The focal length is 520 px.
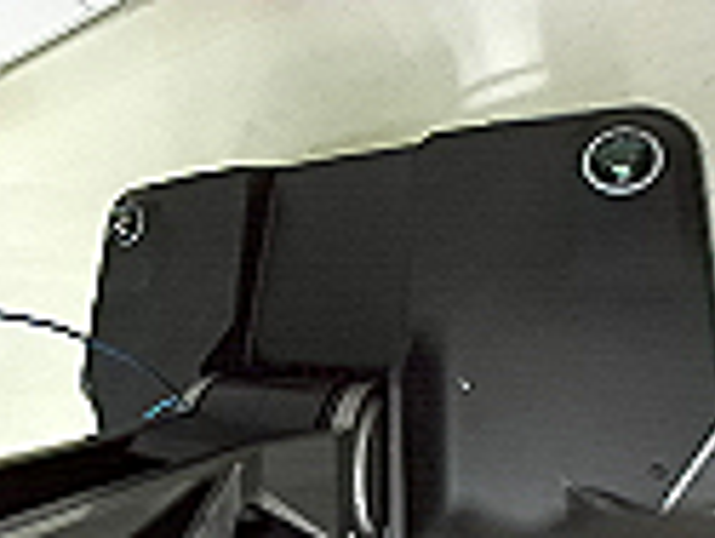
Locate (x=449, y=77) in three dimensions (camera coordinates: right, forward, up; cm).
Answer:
(13.5, 78.0, 28.6)

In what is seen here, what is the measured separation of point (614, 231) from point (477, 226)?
103 millimetres

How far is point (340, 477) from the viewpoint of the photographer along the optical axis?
1.198 feet

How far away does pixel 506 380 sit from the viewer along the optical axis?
1.377 ft

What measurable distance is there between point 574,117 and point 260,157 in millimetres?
577

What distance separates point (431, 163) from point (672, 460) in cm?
29.3

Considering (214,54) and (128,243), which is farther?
(214,54)

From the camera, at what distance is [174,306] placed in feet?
1.903

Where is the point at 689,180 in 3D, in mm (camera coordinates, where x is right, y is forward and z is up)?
(244, 400, 66)

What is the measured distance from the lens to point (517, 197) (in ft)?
1.457

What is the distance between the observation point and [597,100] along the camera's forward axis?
2.278ft

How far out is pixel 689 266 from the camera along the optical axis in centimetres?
39.1

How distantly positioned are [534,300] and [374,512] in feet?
0.677

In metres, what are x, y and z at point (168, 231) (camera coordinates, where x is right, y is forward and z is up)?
(-0.228, 0.608, 0.045)

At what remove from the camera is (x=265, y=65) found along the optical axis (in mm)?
909

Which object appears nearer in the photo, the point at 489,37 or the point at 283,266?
the point at 283,266

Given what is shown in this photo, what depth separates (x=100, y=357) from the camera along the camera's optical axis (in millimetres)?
614

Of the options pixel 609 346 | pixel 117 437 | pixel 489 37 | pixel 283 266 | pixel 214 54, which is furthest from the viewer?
pixel 214 54

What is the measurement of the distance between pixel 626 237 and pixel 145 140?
892mm

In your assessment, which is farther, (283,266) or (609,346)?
(283,266)

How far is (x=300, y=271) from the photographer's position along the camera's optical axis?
56.2cm

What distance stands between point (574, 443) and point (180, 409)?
1.036ft

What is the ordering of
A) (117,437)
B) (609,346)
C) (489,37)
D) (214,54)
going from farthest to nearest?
(214,54), (489,37), (609,346), (117,437)
